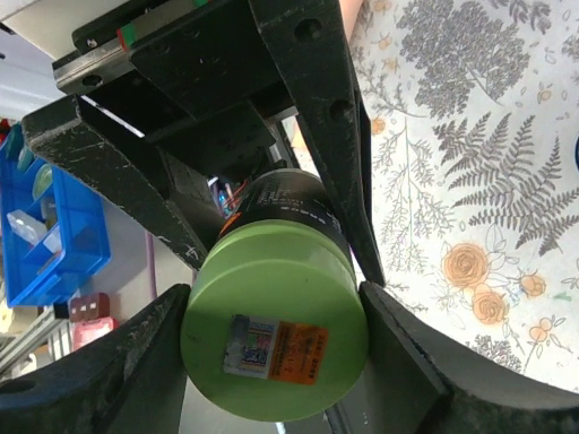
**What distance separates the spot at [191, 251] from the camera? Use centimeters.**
The camera is 18.5cm from the spot at [191, 251].

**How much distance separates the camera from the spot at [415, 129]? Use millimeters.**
I'd say 490mm.

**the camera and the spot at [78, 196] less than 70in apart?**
yep

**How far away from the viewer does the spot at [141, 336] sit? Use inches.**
Maybe 3.9in.

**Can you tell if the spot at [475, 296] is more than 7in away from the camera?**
yep

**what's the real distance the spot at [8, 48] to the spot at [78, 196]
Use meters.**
My estimate is 0.390m.

